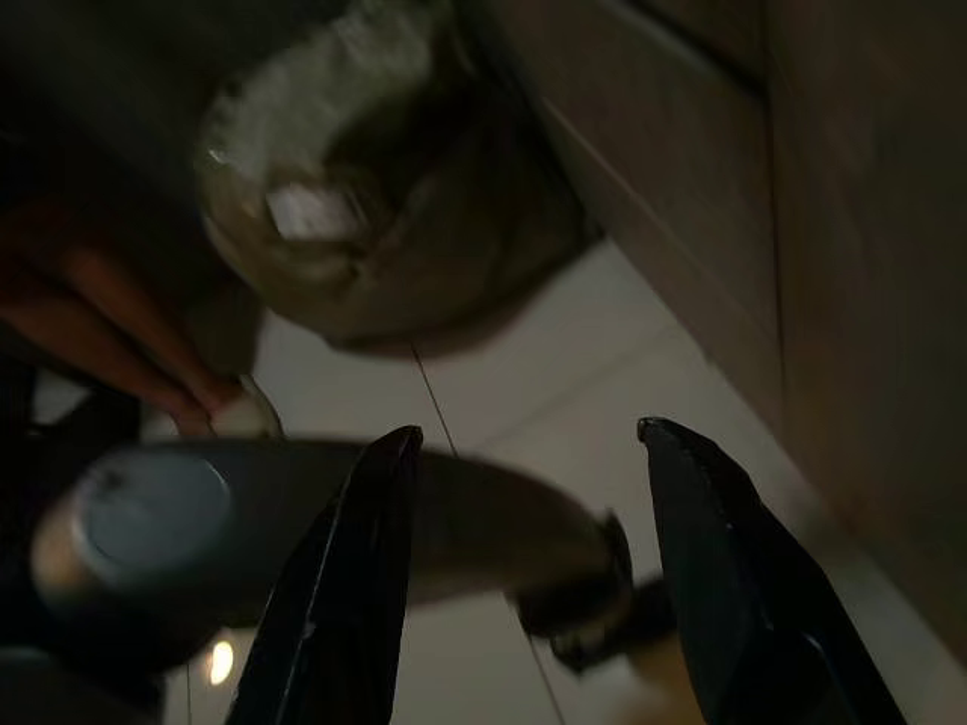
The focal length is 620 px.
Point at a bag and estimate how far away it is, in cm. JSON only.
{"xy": [384, 197], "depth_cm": 80.0}
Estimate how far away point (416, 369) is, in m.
1.058
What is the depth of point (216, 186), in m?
0.823
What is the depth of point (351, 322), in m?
0.993
